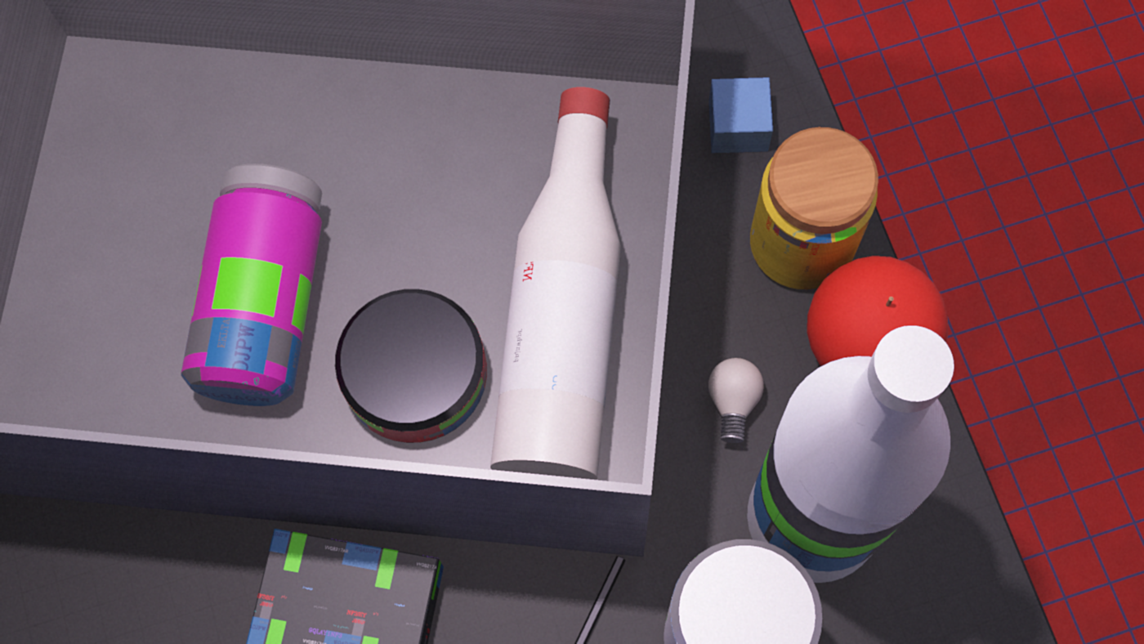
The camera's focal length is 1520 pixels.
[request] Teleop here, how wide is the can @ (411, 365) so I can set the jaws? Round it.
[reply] It's about 3 in across.
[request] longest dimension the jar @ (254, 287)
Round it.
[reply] 5 in or so.
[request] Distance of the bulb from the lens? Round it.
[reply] The bulb sits about 34 in away.
